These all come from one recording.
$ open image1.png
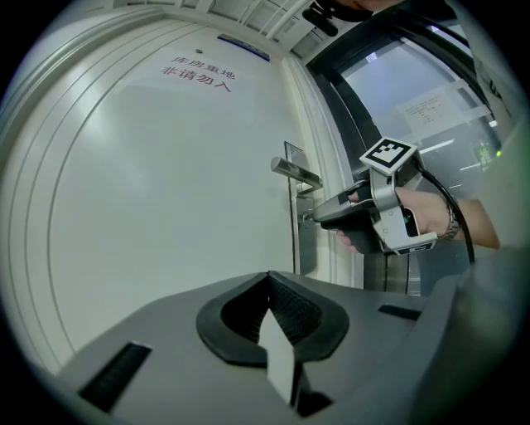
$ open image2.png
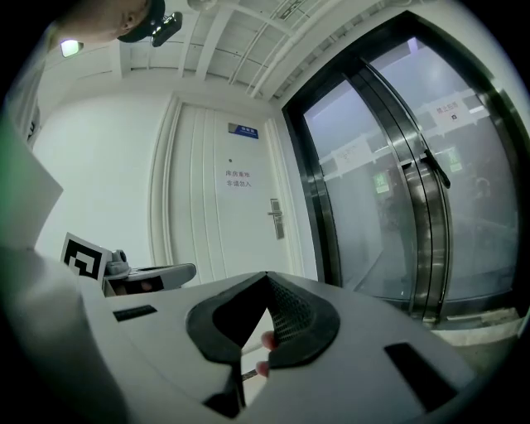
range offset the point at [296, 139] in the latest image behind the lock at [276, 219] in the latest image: 9.5in
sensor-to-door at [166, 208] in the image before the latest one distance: 5.6in
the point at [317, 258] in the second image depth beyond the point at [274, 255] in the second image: 6.8in
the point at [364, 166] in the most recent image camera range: 31.5in
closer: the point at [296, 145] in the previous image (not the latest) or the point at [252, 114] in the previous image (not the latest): the point at [252, 114] in the previous image (not the latest)
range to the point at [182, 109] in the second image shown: 28.2in
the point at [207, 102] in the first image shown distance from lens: 7.8in
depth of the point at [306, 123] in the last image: 48.0in
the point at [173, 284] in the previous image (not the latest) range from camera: 5.1in
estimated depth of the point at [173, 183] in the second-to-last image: 6.0in
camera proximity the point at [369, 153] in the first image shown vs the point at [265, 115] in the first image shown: the point at [369, 153] in the first image shown
